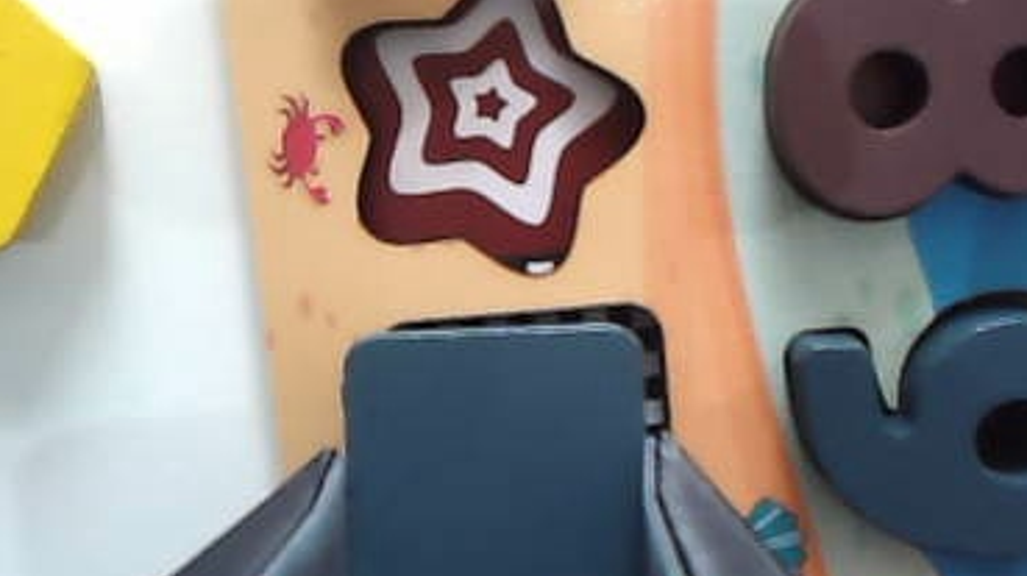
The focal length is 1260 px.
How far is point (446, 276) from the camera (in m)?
0.147
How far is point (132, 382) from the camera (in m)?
0.149
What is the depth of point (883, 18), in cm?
13.6
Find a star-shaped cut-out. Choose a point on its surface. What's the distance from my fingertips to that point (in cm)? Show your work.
Where the fingertips would meet: pixel (494, 482), depth ≈ 13.7 cm
Star-shaped cut-out: pixel (502, 185), depth ≈ 14.9 cm
Forward = object depth - fingertip depth = 14.9 - 13.7 = 1.2 cm
Right of the fingertips ≈ 0.0 cm
Down from the fingertips ≈ -3.3 cm
Straight-line distance = sqrt(forward^2 + right^2 + down^2) = sqrt(1.2^2 + 0.0^2 + (-3.3)^2) = 3.5 cm
